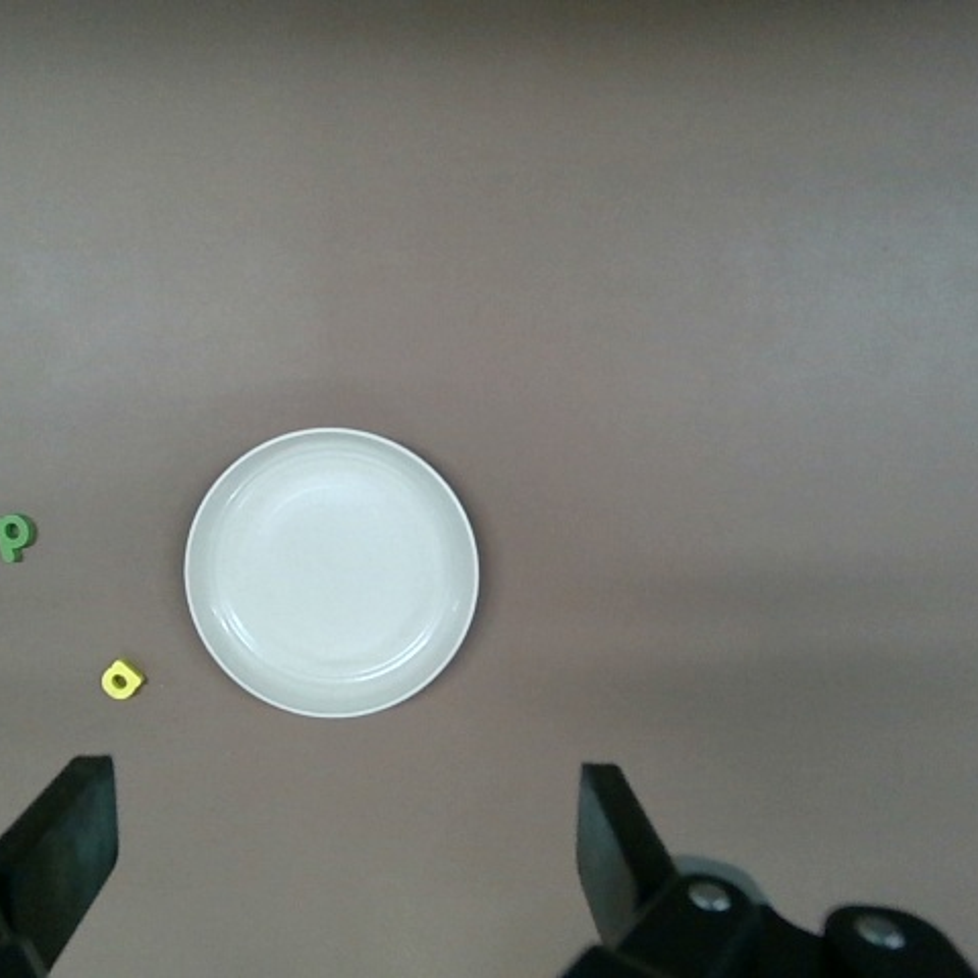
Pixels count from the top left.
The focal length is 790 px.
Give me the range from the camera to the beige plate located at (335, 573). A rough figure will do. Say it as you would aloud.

Five hundred fifty millimetres.

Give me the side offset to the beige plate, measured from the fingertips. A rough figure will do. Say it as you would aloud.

Left: thirty-five millimetres.

